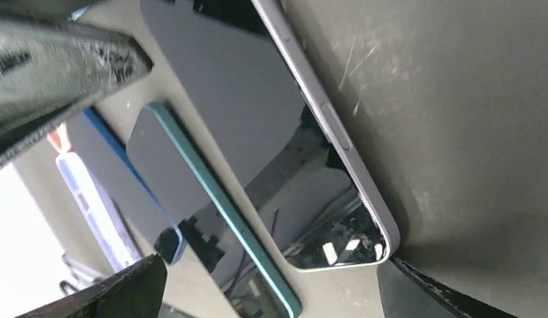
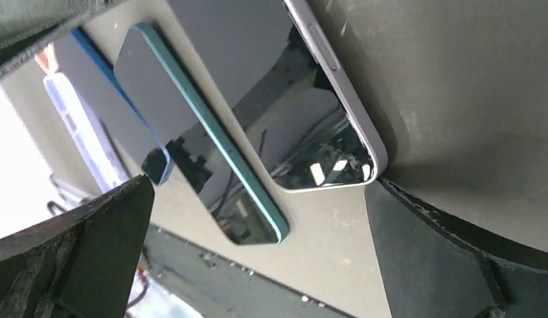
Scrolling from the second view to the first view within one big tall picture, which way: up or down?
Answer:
Up.
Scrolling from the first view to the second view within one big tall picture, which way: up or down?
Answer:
Down.
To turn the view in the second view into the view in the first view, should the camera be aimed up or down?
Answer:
Up.
